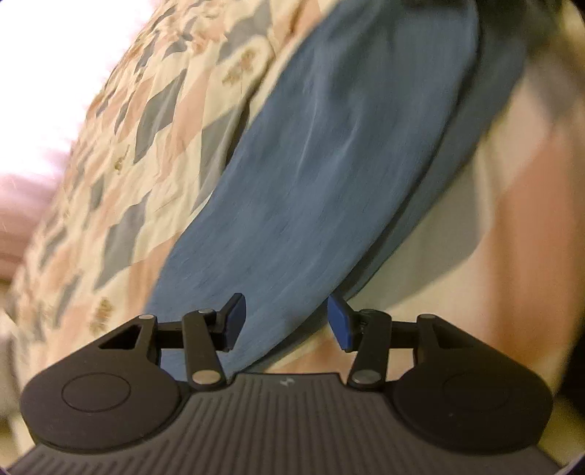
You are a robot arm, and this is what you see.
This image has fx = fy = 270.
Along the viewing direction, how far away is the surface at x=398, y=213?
18.0 cm
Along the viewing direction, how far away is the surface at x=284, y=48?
32.2 cm
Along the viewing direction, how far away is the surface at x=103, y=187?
51.3 cm
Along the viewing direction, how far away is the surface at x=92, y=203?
52.4 cm
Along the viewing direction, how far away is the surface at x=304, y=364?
19.6 cm
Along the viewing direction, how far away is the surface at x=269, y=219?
22.3 cm
